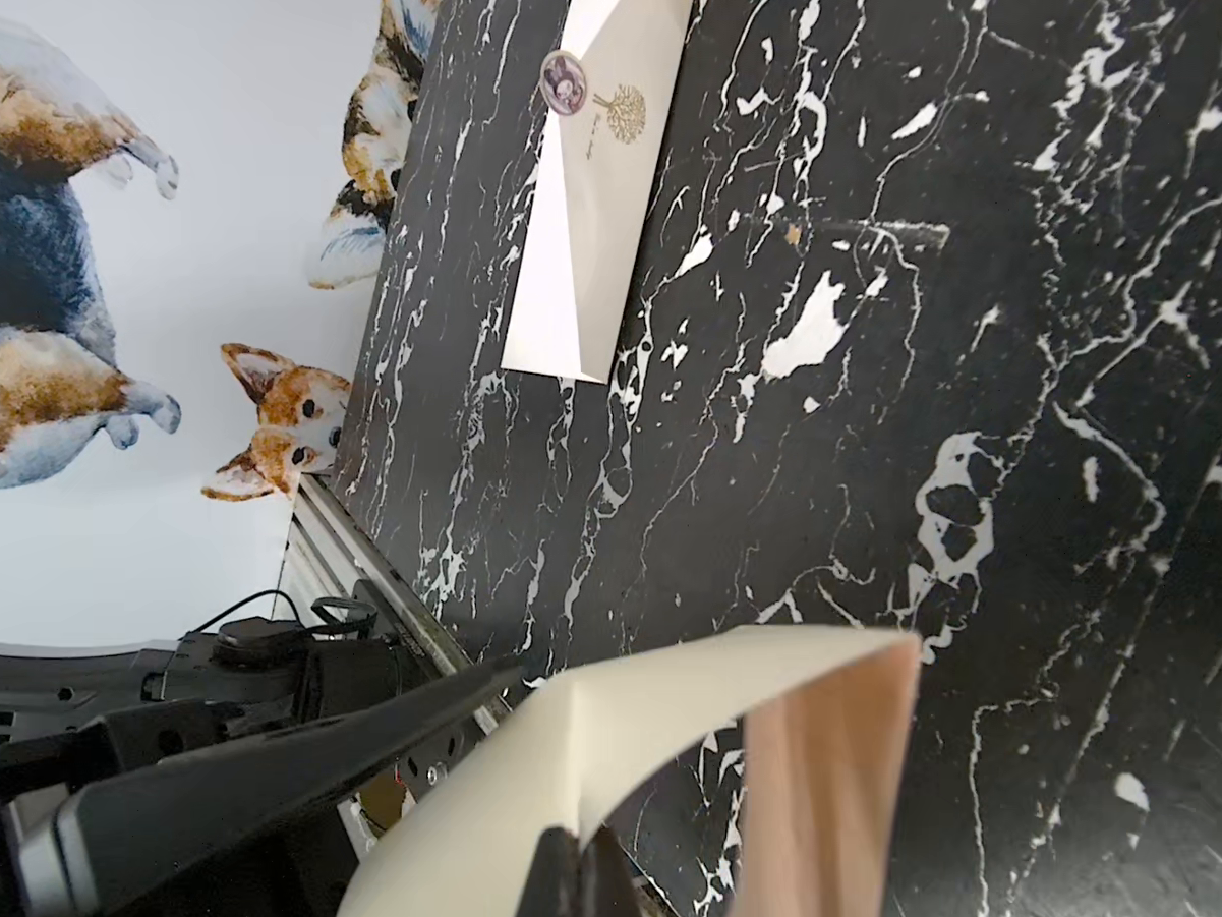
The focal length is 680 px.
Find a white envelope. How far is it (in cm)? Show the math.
Location: (624, 32)
Endpoints: (547, 117), (660, 142)
Span in pixels = sqrt((660 - 547)**2 + (142 - 117)**2) = 116 px
True span ~ 5.8 cm
Distance = focal length * true span / span in pixels = 680 * 5.8 / 116 = 34.0 cm
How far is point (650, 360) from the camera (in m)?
0.331
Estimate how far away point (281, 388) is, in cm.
68.8
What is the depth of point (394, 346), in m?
0.579
